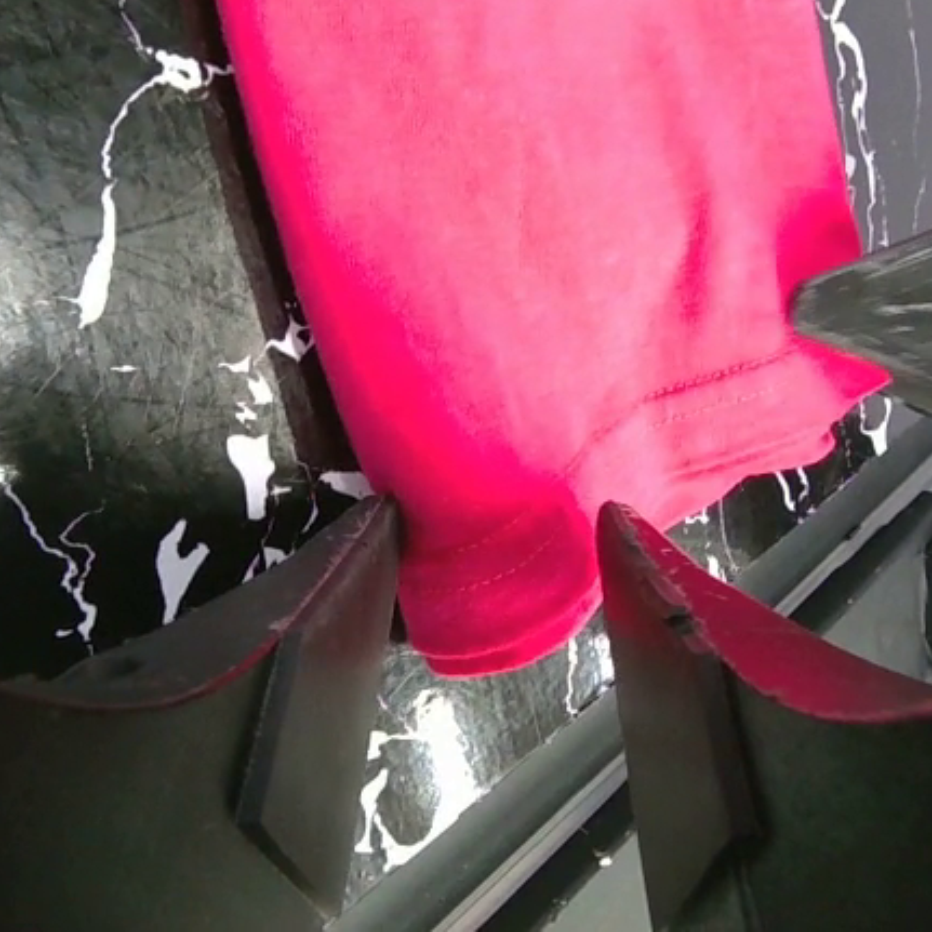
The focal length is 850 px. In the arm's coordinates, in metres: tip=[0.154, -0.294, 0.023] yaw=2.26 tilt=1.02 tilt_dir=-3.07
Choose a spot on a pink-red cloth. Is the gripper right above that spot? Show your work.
Pink-red cloth: at (539, 111)
Spot straight below the gripper: (475, 526)
Offset right in the picture ≈ 0.020 m
Offset up in the picture ≈ 0.077 m
Picture right, in the arm's axes = (cos(yaw), sin(yaw)) = (cos(2.26), sin(2.26)) = (-0.636, 0.772)
Picture up, in the arm's axes = (-sin(yaw), cos(yaw)) = (-0.772, -0.636)
Move = offset right * picture right + offset up * picture up = 0.020 * (-0.636, 0.772) + 0.077 * (-0.772, -0.636) = (-0.072, -0.034) m
Goal = tip + move = (0.154, -0.294) + (-0.072, -0.034) = (0.082, -0.328) m
Distance to move = sqrt((-0.072)^2 + (-0.034)^2) = 0.080 m
Lined up (within 0.02 m)? 0.080 >= 0.02, so no
